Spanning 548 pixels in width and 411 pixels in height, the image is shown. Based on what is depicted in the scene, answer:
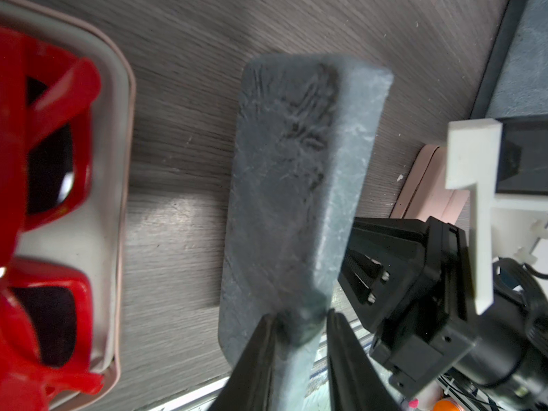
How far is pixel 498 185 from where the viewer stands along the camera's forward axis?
93 mm

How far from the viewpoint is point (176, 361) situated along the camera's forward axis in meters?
0.17

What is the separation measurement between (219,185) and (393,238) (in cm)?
11.1

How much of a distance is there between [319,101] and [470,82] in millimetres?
302

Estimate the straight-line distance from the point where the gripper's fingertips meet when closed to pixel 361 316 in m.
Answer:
0.08

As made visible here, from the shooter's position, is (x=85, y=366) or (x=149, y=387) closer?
(x=85, y=366)

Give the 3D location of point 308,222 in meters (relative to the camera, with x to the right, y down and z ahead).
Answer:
(0.011, 0.005, 0.072)

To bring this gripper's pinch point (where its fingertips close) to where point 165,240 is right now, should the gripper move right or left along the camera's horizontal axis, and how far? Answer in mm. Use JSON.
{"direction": "left", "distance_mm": 68}

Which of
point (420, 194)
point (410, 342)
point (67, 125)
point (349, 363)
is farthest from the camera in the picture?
point (420, 194)

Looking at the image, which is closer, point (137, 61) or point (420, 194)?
point (137, 61)

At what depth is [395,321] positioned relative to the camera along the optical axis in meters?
0.14

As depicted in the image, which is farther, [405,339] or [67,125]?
[405,339]

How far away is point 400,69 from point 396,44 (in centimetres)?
1.9

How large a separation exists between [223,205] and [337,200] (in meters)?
0.09

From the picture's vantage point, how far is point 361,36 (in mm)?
147

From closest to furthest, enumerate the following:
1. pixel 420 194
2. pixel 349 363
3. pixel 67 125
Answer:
pixel 349 363 → pixel 67 125 → pixel 420 194

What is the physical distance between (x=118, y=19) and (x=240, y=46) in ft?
0.16

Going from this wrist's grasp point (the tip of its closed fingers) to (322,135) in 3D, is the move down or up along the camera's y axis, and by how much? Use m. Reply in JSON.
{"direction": "up", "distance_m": 0.067}

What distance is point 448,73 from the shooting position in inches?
8.43

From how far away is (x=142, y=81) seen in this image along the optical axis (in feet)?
0.33

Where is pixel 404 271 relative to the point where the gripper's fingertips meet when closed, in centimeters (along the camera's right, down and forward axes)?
(6.4, -1.4, 2.7)

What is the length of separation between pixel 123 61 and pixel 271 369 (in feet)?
0.39

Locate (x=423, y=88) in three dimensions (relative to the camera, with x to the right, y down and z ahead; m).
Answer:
(0.142, -0.104, 0.202)

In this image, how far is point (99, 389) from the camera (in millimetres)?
119

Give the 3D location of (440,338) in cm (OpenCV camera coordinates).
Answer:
(7.5, 5.6, 9.8)

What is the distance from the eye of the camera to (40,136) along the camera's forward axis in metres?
0.08

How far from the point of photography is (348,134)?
0.06 meters
